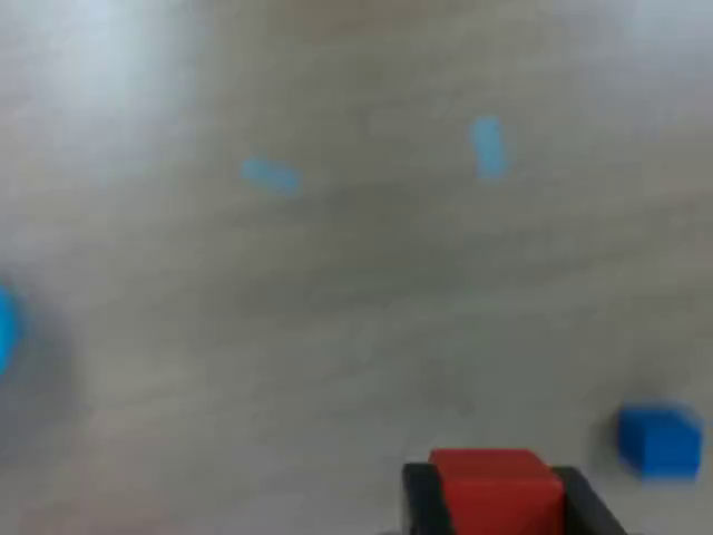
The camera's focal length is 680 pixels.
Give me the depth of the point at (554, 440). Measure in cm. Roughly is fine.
It's 32 cm away.

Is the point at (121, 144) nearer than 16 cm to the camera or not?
no

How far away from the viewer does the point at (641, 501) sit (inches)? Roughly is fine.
Estimated at 13 in.

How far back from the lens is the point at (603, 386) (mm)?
Depth: 315 mm.

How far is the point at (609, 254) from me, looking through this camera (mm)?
301 mm, roughly.

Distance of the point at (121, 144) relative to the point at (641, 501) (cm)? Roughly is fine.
It comes to 29 cm.

